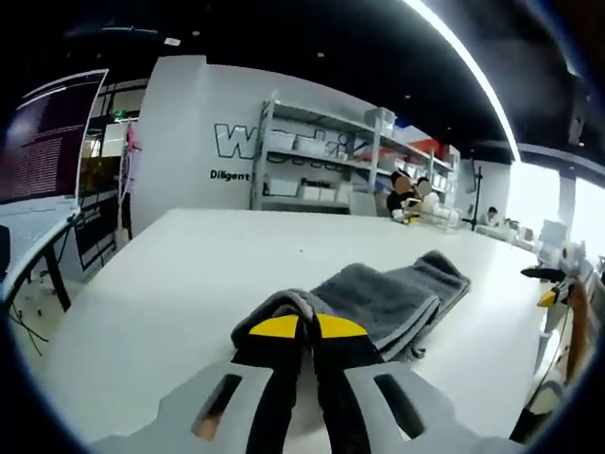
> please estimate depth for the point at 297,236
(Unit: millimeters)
658
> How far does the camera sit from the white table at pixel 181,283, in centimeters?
28.7
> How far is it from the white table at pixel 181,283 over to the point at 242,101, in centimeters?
274.0
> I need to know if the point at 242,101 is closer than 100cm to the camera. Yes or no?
no
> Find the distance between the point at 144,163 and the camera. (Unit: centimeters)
176.7
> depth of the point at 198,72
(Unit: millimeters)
1772
